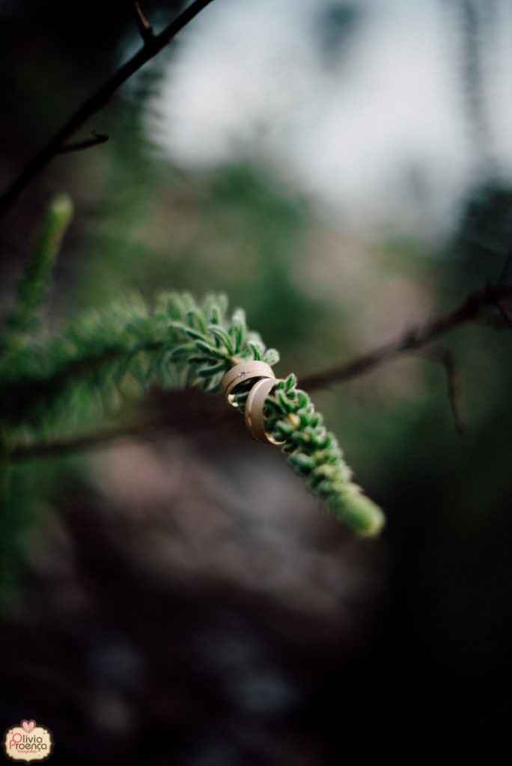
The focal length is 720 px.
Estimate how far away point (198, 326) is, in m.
0.274
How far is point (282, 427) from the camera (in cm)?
22.0
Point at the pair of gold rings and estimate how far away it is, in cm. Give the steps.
Location: (254, 396)
Edges: (244, 361), (266, 443)
Apparent span = √((266 − 244)² + (443 − 361)²) = 85 px
Actual span ≈ 2.6 cm
Distance = focal length × actual span ÷ apparent span = 720 × 2.6 ÷ 85 = 22.0 cm
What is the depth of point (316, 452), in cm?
22.0
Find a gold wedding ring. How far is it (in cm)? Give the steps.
Location: (258, 409)
Edges: (259, 440), (260, 380)
Apparent span = √((260 − 259)² + (440 − 380)²) = 60 px
Actual span ≈ 1.8 cm
Distance = focal length × actual span ÷ apparent span = 720 × 1.8 ÷ 60 = 21.6 cm
